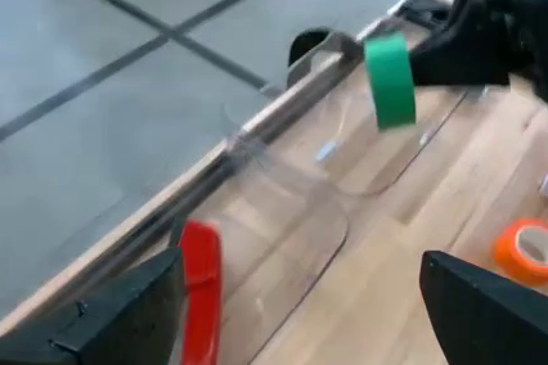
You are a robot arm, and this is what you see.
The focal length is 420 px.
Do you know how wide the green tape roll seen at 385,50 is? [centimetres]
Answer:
2.5
